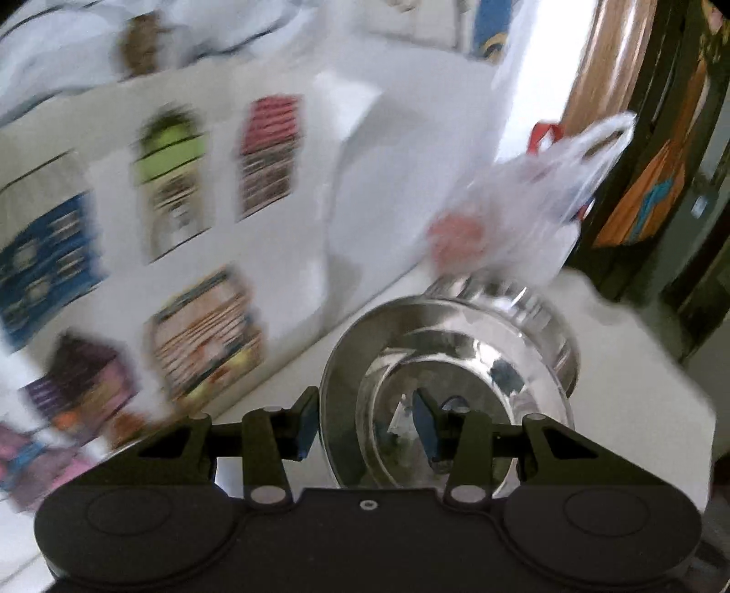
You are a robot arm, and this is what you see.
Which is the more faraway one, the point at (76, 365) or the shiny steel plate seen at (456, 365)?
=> The shiny steel plate seen at (456, 365).
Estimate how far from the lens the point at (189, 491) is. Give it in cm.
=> It's 5.5 cm away.
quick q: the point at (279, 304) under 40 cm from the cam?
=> yes
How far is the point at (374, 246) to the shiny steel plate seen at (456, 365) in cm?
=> Just about 15.0 cm.
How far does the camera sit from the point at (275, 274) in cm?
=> It's roughly 20.9 cm from the lens.
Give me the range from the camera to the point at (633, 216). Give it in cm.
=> 71.0 cm, roughly.
